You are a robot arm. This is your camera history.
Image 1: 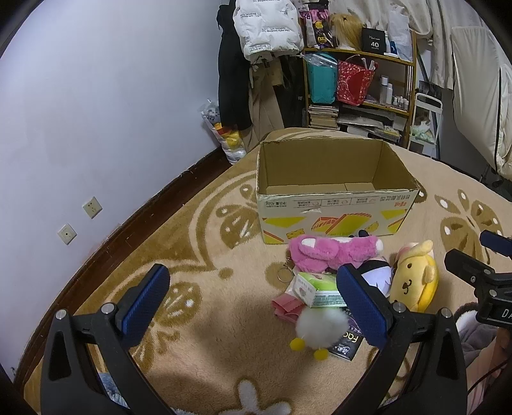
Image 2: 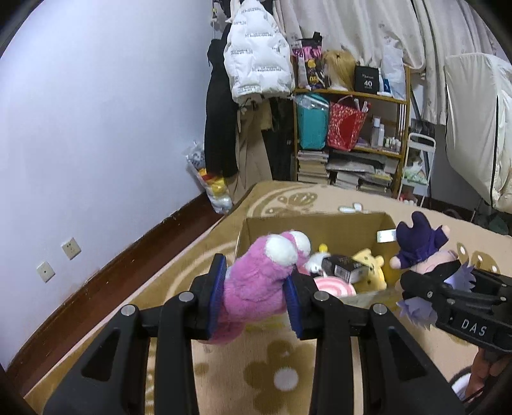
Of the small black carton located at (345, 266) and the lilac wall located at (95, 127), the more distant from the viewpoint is the lilac wall.
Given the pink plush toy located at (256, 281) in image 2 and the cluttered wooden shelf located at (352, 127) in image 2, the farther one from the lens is the cluttered wooden shelf.
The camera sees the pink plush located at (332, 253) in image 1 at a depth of 209 mm.
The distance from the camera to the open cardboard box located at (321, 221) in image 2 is 290 mm.
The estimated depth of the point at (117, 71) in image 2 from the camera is 614 mm.
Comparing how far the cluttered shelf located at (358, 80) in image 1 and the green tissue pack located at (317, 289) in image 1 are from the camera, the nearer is the green tissue pack.
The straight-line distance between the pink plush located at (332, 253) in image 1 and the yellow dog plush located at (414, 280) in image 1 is 109 mm.
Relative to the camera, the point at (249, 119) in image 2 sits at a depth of 1026 mm.
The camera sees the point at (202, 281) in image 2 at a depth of 88 mm.
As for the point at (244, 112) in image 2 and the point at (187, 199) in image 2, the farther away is the point at (187, 199) in image 2.
